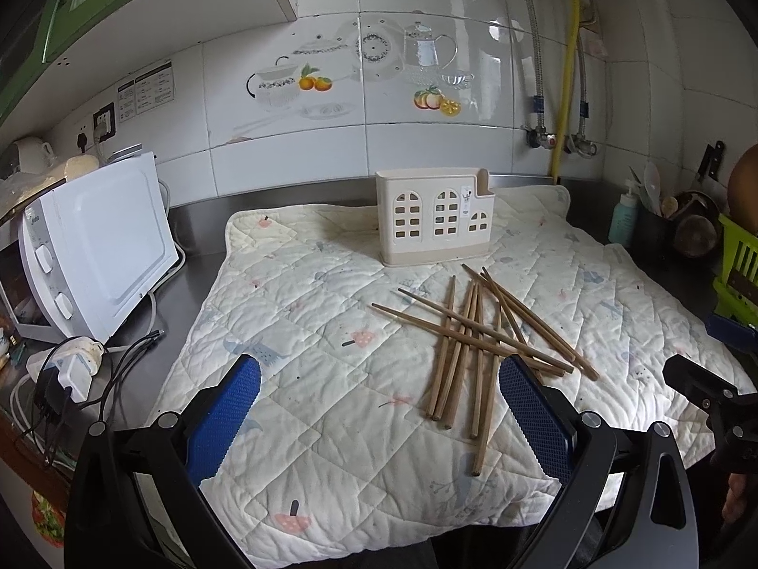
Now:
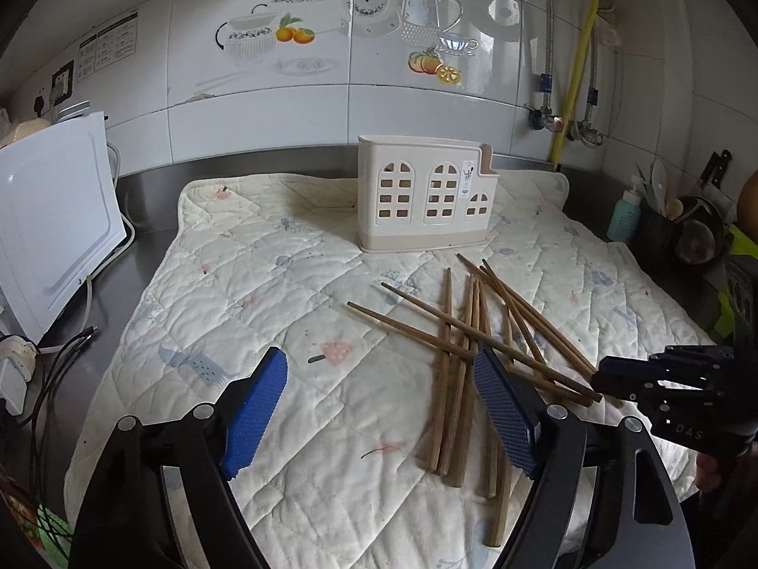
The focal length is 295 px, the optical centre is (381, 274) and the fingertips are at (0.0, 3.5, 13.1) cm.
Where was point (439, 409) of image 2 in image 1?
[437, 375]
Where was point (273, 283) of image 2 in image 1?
[313, 292]
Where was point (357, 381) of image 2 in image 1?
[377, 358]
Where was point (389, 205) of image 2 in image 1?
[403, 227]
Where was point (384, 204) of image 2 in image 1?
[399, 227]
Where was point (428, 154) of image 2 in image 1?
[432, 184]
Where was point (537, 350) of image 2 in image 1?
[521, 335]
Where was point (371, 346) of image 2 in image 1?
[390, 334]
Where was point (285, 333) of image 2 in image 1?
[324, 327]
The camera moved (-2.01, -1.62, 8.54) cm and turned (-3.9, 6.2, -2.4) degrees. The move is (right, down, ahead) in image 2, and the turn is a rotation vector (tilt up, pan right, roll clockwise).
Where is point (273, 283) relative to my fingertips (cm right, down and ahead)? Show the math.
Same point in image 1: (313, 292)
Lens distortion: small
Corrected for the turn = (313, 292) rotated by (3.9, -6.2, 2.4) degrees = (278, 269)
Shift in y = 269 - 283 = -14 px
Pixels from centre = 269 - 274 = -5 px
Depth = (focal length × move down - pixels from centre × move ahead) / shift = (295 × (-1.62) - (-5) × 8.54) / (-14) = (-477.9 - (-42.7)) / (-14) = -435.2 / (-14) = 31.1 cm
Right of the camera ≈ -11.9 cm
Down from the camera ≈ 1.0 cm
Offset = (right, down, depth) - fingertips = (-11.9, 1.0, 31.1) - (0.0, 3.5, 13.1) = (-11.9, -2.5, 18.0) cm
If I closed now, would that point be between the fingertips? no
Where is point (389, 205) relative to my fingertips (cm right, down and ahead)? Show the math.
Same point in image 1: (403, 227)
Lens distortion: small
Corrected for the turn = (403, 227) rotated by (3.9, -6.2, 2.4) degrees = (374, 207)
Shift in x = 374 - 389 = -15 px
Pixels from centre = 374 - 381 = -7 px
Depth = (focal length × move right - pixels from centre × move ahead) / shift = (295 × (-2.01) - (-7) × 8.54) / (-15) = (-592.95 - (-59.78)) / (-15) = -533.17 / (-15) = 35.5 cm
Right of the camera = (x - centre x) × depth / focal length = (389 - 381) × 35.5 / 295 = 1.0 cm
Down from the camera = (y - centre y) × depth / focal length = (205 - 274) × 35.5 / 295 = -8.3 cm
Offset = (right, down, depth) - fingertips = (1.0, -8.3, 35.5) - (0.0, 3.5, 13.1) = (1.0, -11.8, 22.4) cm
If I closed now, would that point be between the fingertips? no
